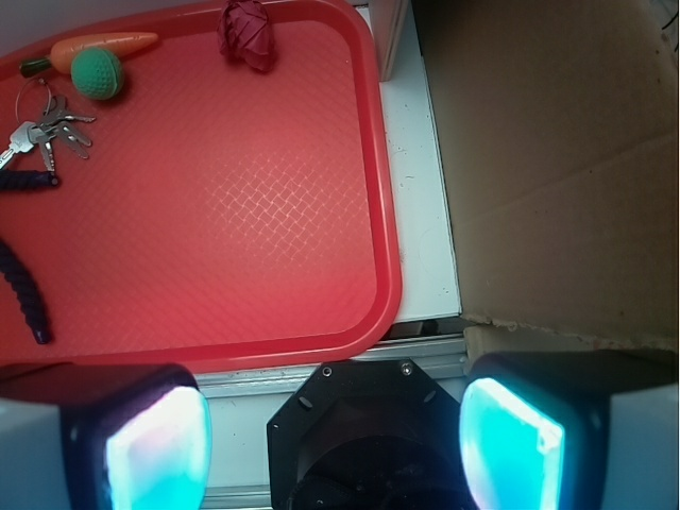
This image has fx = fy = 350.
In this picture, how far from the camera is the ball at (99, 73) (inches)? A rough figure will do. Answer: 11 inches.
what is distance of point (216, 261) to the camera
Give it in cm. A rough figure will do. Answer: 30 centimeters.
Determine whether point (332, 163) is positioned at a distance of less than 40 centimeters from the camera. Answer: Yes.
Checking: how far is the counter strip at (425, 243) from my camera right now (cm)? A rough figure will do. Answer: 30 centimeters.
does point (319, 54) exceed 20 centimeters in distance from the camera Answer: Yes.
